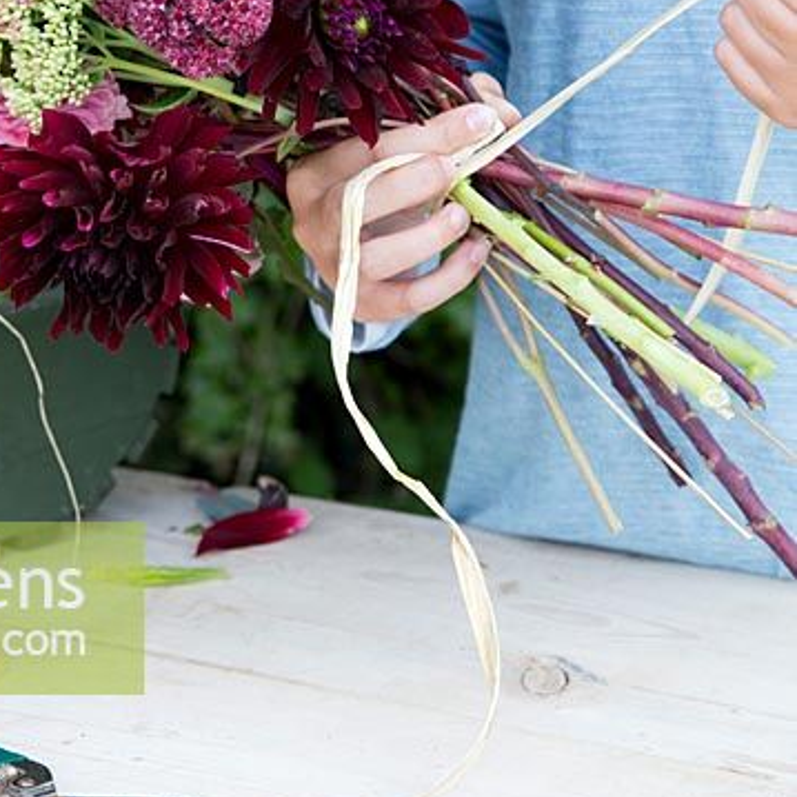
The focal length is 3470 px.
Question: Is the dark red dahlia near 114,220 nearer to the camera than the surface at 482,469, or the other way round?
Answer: dark red dahlia near 114,220

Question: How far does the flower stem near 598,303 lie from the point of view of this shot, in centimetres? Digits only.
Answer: 138.4

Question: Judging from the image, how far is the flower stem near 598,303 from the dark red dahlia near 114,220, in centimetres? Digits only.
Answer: 20.3

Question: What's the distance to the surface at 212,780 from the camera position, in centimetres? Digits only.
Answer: 134.8

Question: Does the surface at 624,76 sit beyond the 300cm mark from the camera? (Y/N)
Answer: N

